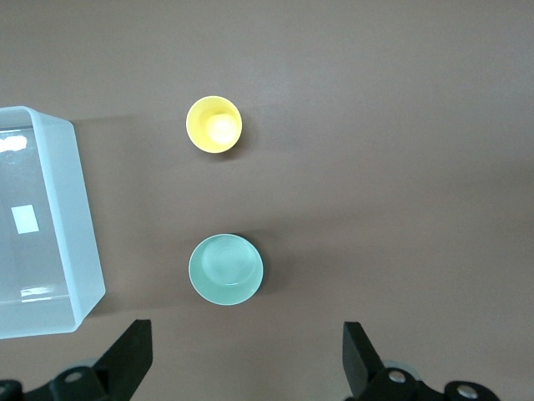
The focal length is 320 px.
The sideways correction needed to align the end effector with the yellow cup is 8.0 centimetres to the left.
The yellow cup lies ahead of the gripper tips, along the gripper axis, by 37.0 centimetres.
